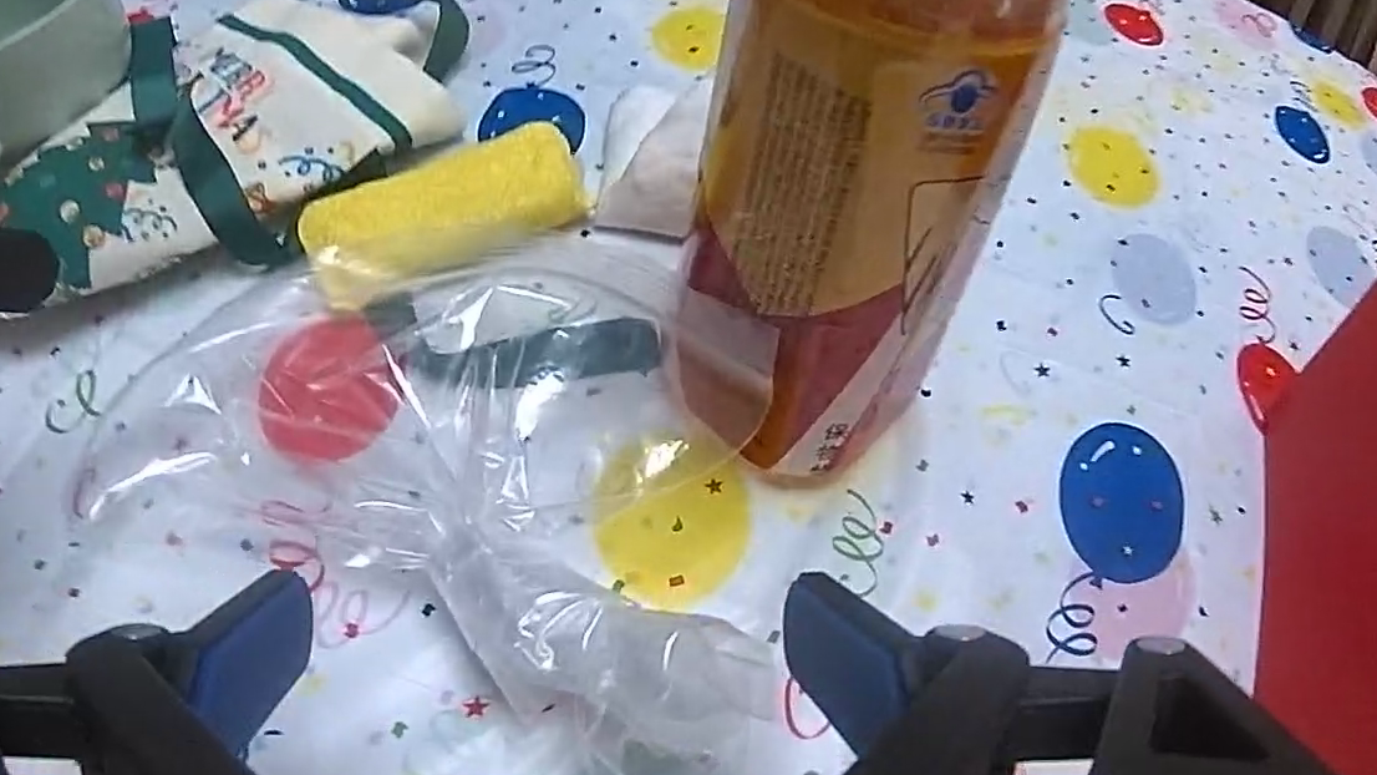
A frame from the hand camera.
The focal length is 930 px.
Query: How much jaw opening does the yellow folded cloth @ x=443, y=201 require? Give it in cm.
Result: 3.2 centimetres
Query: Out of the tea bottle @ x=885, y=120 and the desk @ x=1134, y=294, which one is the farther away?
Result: the desk
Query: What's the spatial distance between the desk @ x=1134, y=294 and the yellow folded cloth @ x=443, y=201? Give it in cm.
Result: 23.3 centimetres
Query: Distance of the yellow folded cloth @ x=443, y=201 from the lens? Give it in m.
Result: 0.271 metres
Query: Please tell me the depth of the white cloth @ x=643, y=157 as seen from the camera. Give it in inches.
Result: 10.9 inches
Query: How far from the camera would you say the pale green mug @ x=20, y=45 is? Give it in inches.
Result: 9.8 inches
